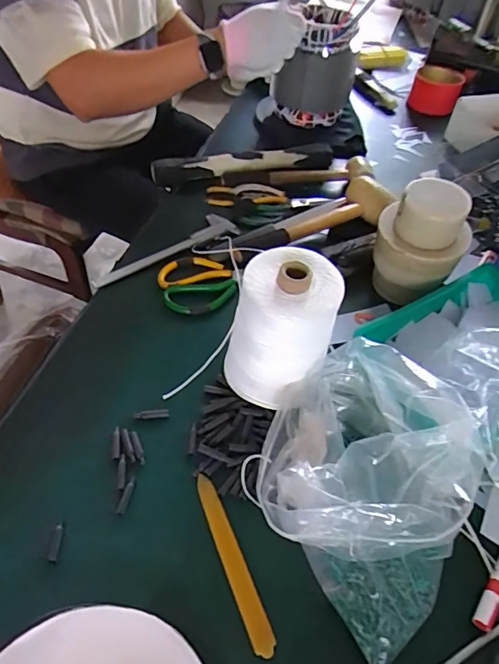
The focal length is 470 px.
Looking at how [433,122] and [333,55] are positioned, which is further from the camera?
[433,122]

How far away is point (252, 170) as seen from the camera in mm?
803

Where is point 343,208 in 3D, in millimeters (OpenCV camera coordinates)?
(147, -193, 738)

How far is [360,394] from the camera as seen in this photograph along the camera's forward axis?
0.505 m

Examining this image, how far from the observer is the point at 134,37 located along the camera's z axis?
95.8cm

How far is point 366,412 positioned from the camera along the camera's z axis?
0.520 m

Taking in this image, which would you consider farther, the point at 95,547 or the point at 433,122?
the point at 433,122

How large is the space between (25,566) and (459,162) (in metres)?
0.844

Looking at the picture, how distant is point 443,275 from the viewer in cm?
58.3

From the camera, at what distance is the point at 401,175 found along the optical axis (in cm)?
82.3

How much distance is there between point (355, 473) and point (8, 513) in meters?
0.330

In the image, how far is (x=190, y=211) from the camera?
76.7 cm

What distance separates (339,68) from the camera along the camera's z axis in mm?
835

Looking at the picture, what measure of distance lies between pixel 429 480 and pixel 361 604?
12.3cm

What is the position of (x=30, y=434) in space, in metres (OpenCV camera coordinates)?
(-0.233, 0.109, 0.503)

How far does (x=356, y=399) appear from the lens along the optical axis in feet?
1.699

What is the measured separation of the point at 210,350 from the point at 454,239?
1.062ft

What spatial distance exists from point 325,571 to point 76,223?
99.0cm

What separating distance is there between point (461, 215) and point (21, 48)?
0.734 meters

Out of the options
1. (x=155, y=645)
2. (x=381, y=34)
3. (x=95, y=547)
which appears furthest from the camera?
(x=381, y=34)

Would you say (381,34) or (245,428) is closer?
(245,428)

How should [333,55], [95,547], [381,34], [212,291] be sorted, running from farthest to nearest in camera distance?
[381,34], [333,55], [212,291], [95,547]

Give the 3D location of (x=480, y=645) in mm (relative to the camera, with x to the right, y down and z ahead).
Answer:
(195, 266, 399)
